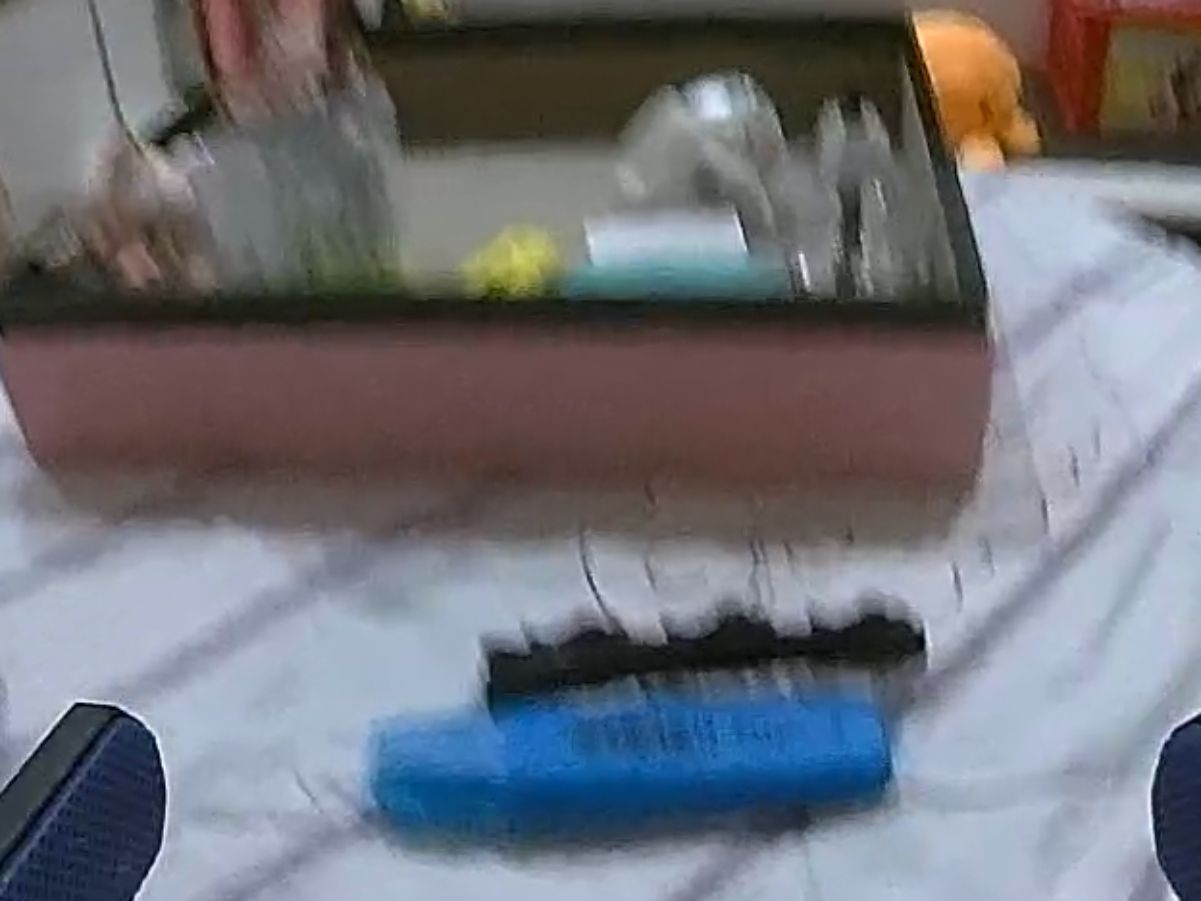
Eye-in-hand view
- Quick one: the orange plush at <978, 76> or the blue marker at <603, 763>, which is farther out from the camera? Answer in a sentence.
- Of the pair the blue marker at <603, 763> and the orange plush at <978, 76>, the one farther out is the orange plush.
